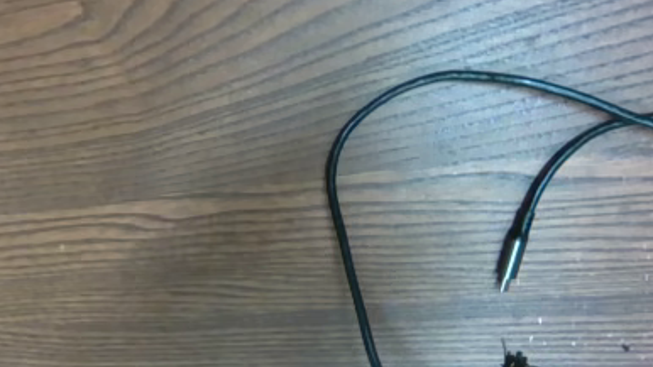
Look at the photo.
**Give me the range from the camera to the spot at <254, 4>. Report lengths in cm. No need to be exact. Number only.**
30

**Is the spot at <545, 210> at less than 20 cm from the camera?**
no

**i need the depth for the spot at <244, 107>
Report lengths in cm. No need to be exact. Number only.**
31

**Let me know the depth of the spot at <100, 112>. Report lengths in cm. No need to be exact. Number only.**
31

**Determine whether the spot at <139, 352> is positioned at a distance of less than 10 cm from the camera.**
no

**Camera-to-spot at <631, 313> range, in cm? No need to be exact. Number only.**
30

